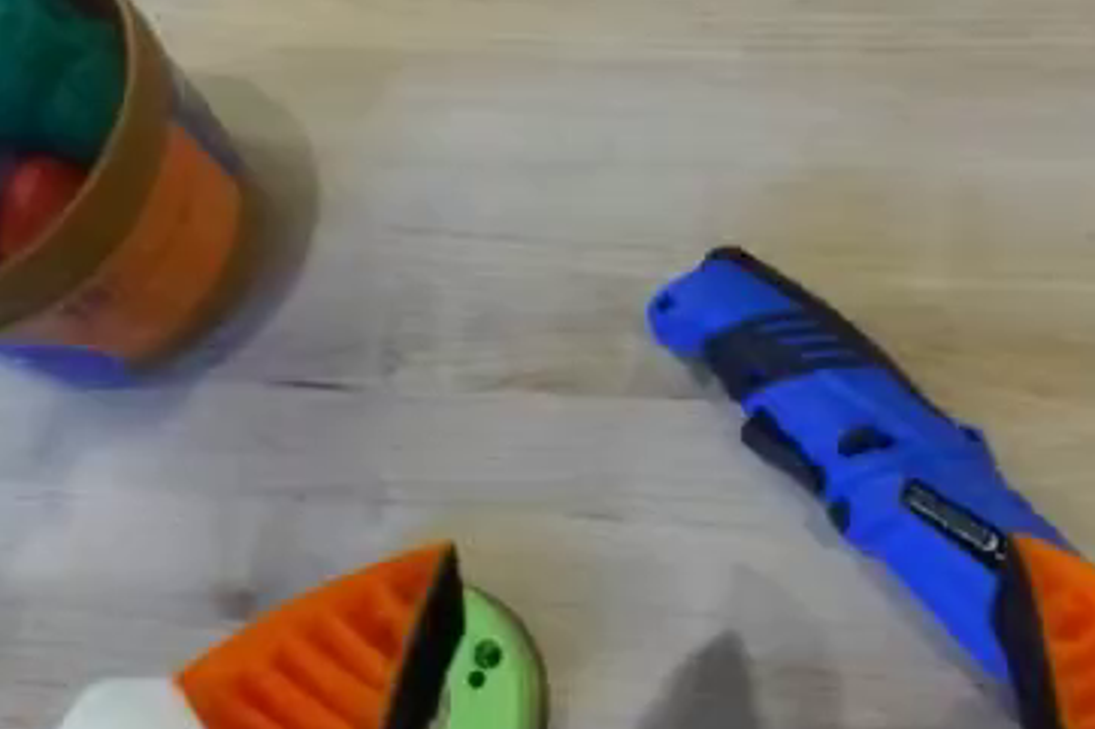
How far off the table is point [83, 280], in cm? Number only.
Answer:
7.6
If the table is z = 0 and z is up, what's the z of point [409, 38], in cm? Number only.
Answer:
0.0
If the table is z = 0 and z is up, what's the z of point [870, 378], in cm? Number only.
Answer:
3.5
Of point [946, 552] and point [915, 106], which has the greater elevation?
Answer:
point [946, 552]
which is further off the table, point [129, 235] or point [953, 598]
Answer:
point [129, 235]
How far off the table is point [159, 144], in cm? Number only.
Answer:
8.2
